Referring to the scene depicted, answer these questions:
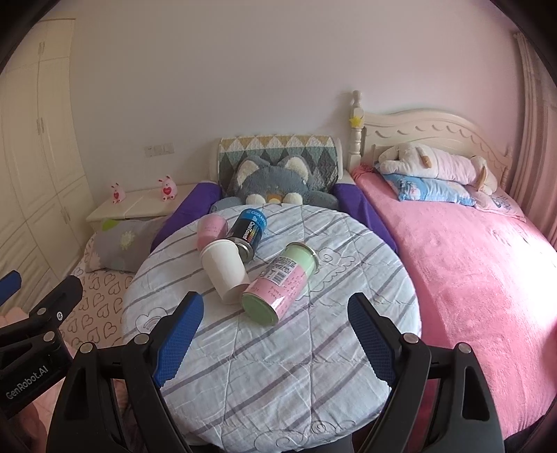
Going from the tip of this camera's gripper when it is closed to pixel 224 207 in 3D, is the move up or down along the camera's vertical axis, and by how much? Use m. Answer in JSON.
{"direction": "up", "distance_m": 0.187}

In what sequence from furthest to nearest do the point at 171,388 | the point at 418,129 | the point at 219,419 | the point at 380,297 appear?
the point at 418,129 → the point at 380,297 → the point at 171,388 → the point at 219,419

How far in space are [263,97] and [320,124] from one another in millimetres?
387

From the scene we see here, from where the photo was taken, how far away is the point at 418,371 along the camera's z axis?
52 millimetres

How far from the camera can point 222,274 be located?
0.326 metres

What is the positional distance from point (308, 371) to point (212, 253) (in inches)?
9.31

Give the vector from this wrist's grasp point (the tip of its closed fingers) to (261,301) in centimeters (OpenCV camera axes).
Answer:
(-1.8, 4.5, 14.4)

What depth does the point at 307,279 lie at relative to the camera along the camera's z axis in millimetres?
337

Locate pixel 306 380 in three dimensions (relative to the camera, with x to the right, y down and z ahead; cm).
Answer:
(4.1, 18.0, 22.8)

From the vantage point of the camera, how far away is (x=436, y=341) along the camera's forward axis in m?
0.413

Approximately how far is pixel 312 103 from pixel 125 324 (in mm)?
1340

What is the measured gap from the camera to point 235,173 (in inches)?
44.67

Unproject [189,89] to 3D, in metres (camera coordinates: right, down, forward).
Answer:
(-0.537, -0.950, 1.049)

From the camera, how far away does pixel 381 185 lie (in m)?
1.066

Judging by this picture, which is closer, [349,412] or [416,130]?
[349,412]

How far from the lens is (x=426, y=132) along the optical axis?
1.044 meters

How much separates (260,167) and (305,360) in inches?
37.80

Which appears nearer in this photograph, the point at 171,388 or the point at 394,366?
the point at 394,366

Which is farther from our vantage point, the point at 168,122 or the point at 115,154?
the point at 115,154

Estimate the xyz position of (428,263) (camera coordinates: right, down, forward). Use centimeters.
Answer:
(52.2, 8.4, 59.1)

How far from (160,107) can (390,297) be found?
1.594 metres

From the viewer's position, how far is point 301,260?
332 mm

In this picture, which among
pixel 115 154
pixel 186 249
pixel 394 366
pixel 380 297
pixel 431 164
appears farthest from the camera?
pixel 115 154

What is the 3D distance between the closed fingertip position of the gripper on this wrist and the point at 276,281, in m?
0.168

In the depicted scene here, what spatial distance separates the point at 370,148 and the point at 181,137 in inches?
48.90

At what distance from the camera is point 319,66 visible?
0.939 m

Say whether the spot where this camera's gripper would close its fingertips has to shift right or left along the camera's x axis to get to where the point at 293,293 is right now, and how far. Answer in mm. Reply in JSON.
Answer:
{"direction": "right", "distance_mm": 27}
